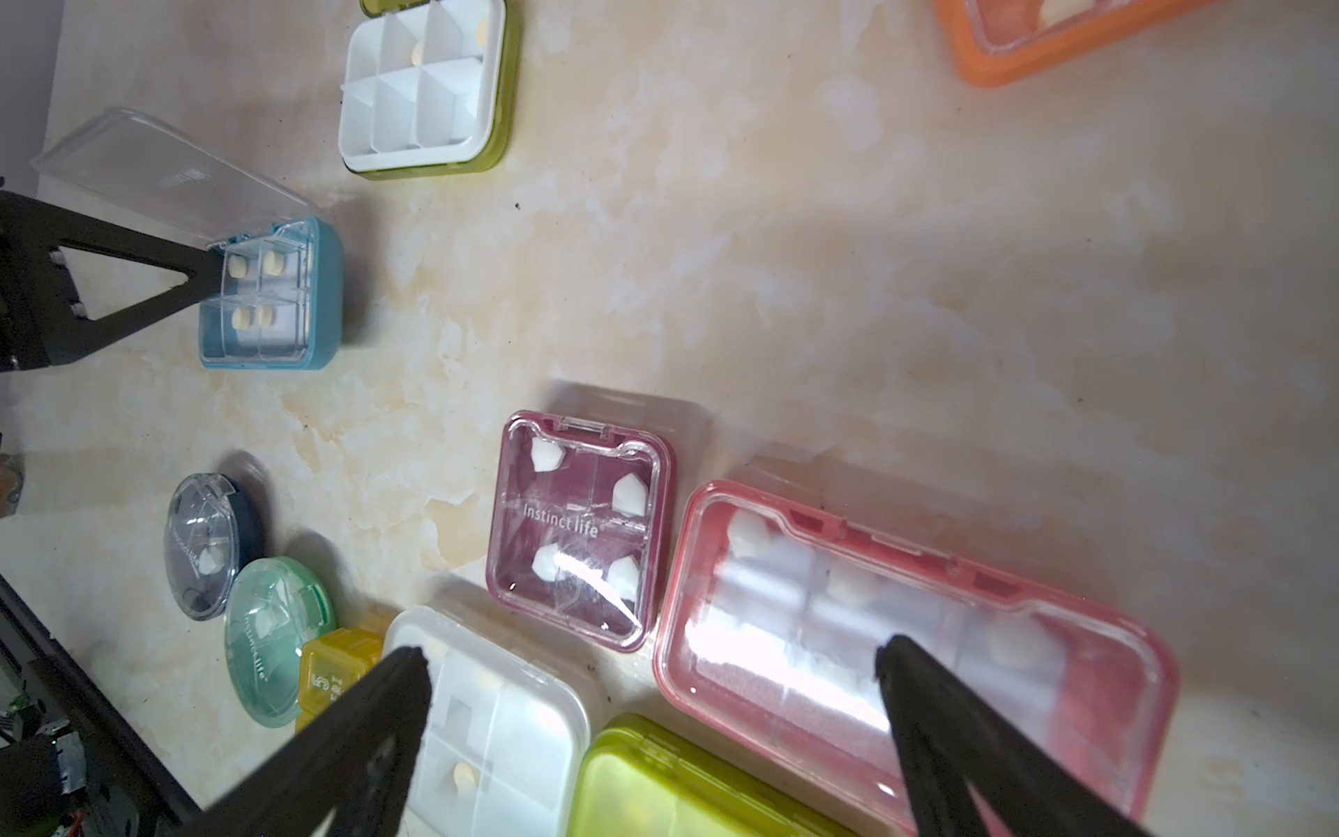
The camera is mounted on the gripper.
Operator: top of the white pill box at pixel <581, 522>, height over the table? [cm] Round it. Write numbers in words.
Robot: two centimetres
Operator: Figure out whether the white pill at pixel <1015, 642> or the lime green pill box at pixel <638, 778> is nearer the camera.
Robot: the white pill
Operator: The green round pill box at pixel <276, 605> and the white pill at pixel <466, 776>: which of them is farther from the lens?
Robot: the green round pill box
